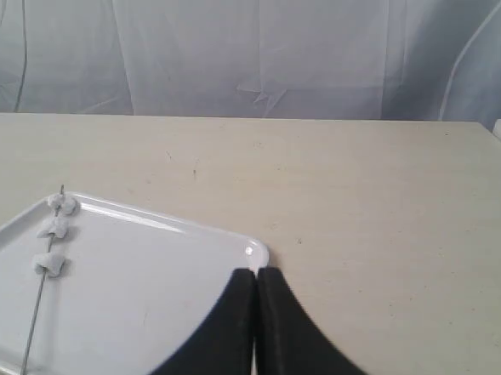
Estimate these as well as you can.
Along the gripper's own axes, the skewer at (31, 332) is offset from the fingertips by 7 in to the left, 6 in down and 6 in forward.
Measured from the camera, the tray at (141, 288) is 14 in away.
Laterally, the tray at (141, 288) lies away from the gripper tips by 4 in to the left.
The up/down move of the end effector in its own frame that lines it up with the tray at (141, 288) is 5 in down.
